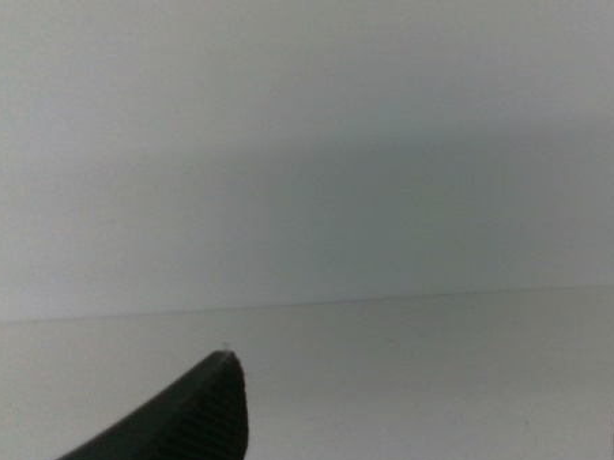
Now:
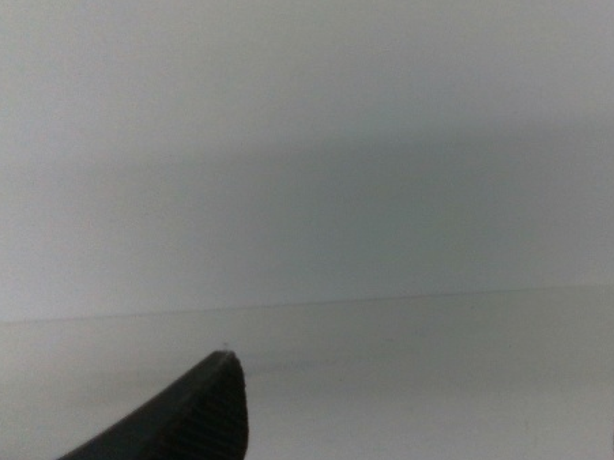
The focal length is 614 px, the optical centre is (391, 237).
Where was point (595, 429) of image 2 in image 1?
[597, 429]
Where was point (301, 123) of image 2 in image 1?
[301, 122]
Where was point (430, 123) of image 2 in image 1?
[431, 122]
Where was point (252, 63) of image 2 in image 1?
[252, 62]
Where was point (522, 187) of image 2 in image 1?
[522, 187]
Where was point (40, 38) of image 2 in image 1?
[39, 37]
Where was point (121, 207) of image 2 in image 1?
[120, 207]
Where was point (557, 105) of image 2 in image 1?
[558, 105]
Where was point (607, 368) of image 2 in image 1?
[608, 368]
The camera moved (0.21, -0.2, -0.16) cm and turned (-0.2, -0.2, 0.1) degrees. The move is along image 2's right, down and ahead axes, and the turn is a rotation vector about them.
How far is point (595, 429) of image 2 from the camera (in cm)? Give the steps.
Same point in image 1: (597, 429)
Lens distortion: small
Without the rotation = (597, 429) rotated by (0.2, 0.2, -0.1) degrees = (599, 427)
Disparity in x = 599 − 595 = 4 px, too small to triangulate
Depth ≈ 43.9 cm
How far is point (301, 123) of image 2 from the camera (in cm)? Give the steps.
Same point in image 1: (301, 122)
Lens distortion: small
Without the rotation = (301, 122) rotated by (0.2, 0.2, -0.1) degrees = (303, 120)
Disparity in y = 120 − 123 = -3 px, too small to triangulate
Depth ≈ 61.1 cm
